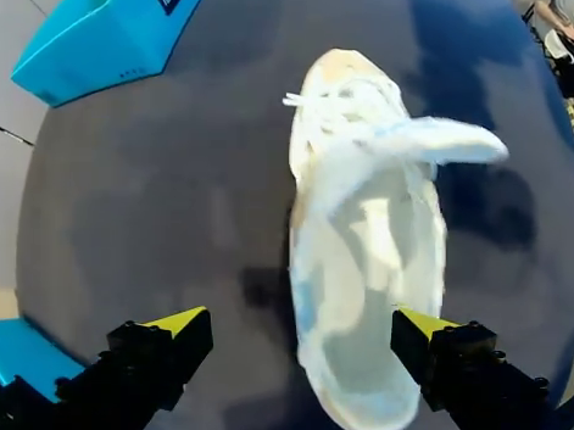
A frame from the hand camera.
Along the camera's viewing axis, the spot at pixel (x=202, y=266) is 23 centimetres out.
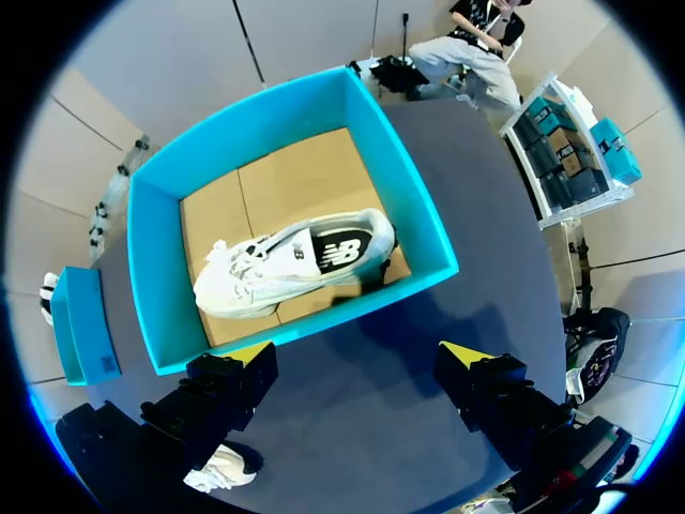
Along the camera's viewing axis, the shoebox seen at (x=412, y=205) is 23 centimetres out.
